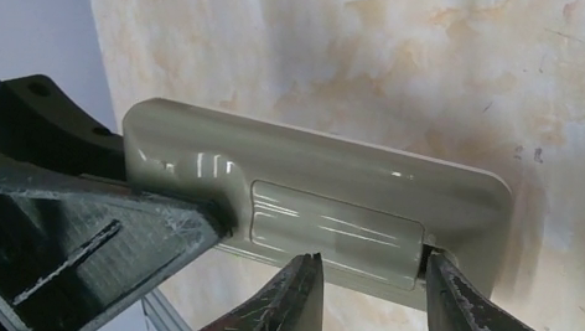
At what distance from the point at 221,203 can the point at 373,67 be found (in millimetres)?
75

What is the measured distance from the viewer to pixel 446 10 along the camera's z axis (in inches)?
6.30

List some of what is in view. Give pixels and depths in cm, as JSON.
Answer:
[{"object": "battery cover", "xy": [337, 227], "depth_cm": 16.1}]

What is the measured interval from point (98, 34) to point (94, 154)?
0.40 meters

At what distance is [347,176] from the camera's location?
0.519ft

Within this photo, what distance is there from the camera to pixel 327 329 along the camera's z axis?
28.2 cm

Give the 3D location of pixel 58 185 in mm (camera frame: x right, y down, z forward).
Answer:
(-75, 7, 190)

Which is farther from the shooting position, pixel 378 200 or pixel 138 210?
pixel 138 210

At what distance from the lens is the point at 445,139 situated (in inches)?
6.79

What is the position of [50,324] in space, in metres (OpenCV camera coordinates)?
(-0.083, 0.056, 0.201)

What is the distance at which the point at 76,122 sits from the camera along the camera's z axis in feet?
0.78

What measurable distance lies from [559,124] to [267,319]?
9.1 centimetres

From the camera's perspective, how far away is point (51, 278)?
20.0 centimetres

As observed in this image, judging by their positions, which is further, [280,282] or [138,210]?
[138,210]

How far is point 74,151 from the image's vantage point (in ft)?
0.75

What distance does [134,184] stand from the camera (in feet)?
0.64

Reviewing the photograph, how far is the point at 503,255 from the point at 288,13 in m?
0.15

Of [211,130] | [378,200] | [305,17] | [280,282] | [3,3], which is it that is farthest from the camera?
[3,3]
